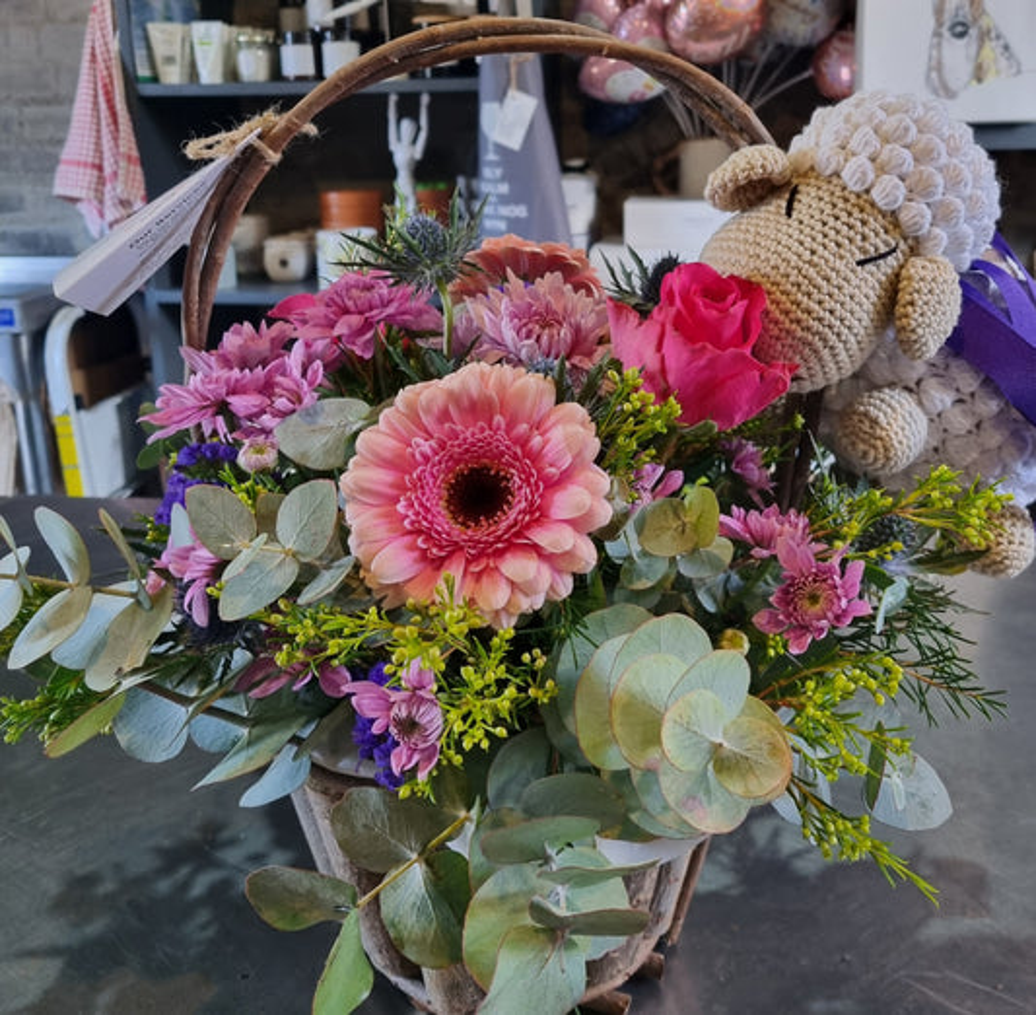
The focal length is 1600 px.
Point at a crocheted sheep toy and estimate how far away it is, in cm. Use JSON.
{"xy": [877, 286], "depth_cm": 62.0}
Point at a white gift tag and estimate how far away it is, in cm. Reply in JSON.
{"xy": [140, 244], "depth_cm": 61.7}
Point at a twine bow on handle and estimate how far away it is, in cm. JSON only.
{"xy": [240, 137], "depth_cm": 64.1}
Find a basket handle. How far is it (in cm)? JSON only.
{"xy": [416, 59], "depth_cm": 66.0}
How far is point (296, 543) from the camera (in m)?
0.525
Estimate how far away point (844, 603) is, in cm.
53.3
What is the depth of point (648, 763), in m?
0.494
